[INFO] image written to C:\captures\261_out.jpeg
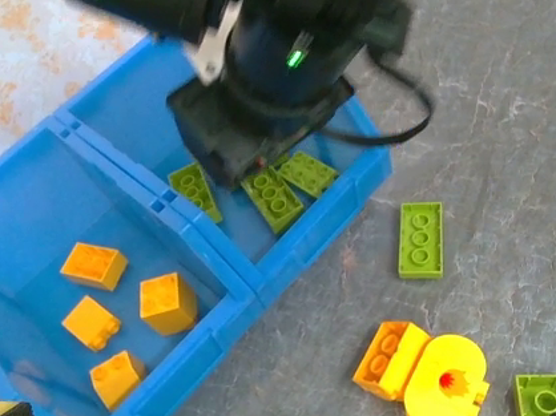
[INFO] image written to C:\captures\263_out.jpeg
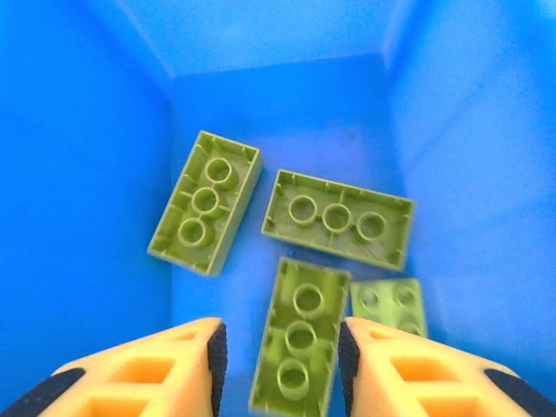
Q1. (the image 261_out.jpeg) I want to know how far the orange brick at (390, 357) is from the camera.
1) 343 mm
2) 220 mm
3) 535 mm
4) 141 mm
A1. 1

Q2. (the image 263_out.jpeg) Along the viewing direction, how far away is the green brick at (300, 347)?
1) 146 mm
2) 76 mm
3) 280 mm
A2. 1

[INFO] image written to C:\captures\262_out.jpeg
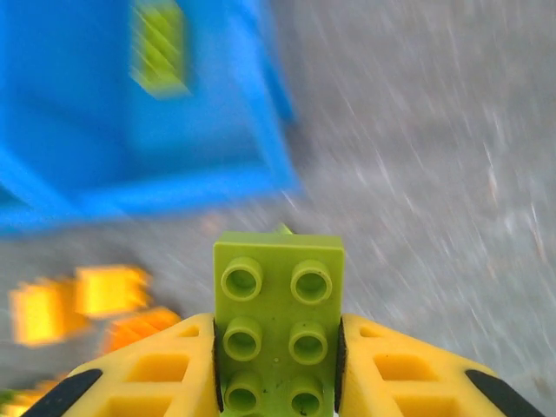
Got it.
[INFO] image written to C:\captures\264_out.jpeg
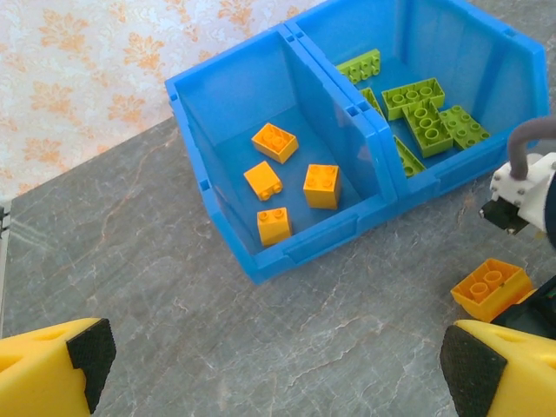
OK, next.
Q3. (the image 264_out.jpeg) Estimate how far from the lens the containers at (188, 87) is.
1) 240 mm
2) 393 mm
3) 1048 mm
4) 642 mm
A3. 2

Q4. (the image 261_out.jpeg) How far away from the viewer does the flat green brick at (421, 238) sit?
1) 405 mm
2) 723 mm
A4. 1

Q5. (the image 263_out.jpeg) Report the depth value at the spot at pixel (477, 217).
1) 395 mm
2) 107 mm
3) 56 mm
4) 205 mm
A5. 2

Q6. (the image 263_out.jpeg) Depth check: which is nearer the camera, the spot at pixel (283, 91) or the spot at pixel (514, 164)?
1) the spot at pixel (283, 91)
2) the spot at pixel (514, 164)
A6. 2

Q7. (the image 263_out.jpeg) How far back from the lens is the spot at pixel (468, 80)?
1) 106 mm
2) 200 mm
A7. 1

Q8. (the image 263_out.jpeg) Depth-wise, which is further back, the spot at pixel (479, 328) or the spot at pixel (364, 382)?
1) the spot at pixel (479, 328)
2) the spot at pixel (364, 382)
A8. 1

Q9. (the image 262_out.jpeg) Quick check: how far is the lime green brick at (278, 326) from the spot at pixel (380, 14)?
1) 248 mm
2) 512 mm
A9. 1

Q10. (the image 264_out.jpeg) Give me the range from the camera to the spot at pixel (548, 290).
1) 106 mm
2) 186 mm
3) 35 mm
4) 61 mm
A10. 2

